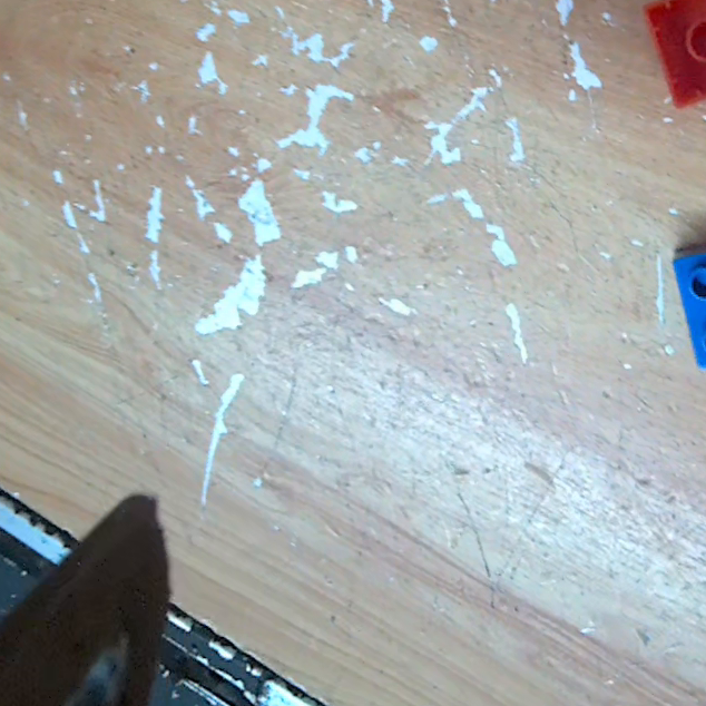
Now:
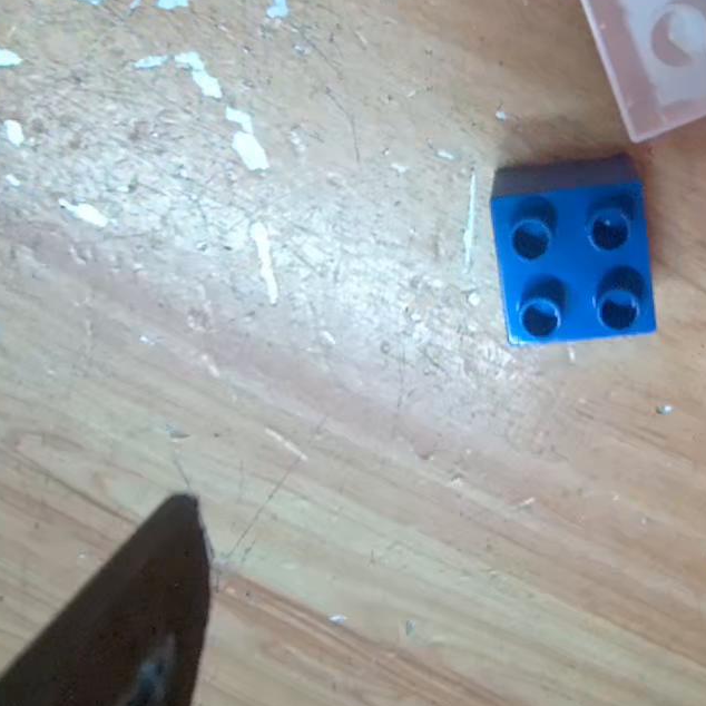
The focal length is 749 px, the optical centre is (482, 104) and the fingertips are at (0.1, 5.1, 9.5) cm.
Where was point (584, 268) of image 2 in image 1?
out of view
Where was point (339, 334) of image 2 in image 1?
[571, 383]
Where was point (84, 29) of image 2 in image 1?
[395, 182]
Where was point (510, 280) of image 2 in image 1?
[693, 323]
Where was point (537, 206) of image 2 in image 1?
[705, 261]
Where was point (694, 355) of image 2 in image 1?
out of view
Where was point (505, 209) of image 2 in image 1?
[683, 268]
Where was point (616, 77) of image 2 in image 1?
out of view
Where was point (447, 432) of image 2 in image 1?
[659, 459]
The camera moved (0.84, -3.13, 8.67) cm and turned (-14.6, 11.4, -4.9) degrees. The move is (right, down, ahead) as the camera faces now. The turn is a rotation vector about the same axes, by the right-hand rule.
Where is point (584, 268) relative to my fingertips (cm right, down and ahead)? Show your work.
Same point in image 1: out of view, so can't triangulate
Estimated depth ≈ 15.7 cm
Right of the camera ≈ 2.1 cm
Down from the camera ≈ 3.2 cm
Offset = (right, down, depth) - fingertips = (2.1, 3.2, 15.7) - (0.1, 5.1, 9.5) = (2.0, -1.9, 6.2) cm
Between the fingers? no
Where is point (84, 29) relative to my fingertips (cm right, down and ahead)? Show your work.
Same point in image 1: (395, 182)
Lens distortion: small
Corrected for the turn = (395, 182) rotated by (14.6, -11.4, 4.9) degrees = (238, -26)
Shift in x = 238 - 84 = 154 px
Pixels from centre = 238 - 482 = -244 px
Depth = (focal length · move right - pixels from centre · move ahead) / shift = (749 · 0.84 - (-244) · 8.67) / 154 = (629.16 - (-2115.48)) / 154 = 2744.64 / 154 = 17.8 cm
Right of the camera = (x - centre x) · depth / focal length = (84 - 482) · 17.8 / 749 = -9.5 cm
Down from the camera = (y - centre y) · depth / focal length = (29 - 104) · 17.8 / 749 = -1.8 cm
Offset = (right, down, depth) - fingertips = (-9.5, -1.8, 17.8) - (0.1, 5.1, 9.5) = (-9.6, -6.9, 8.3) cm
Between the fingers? no
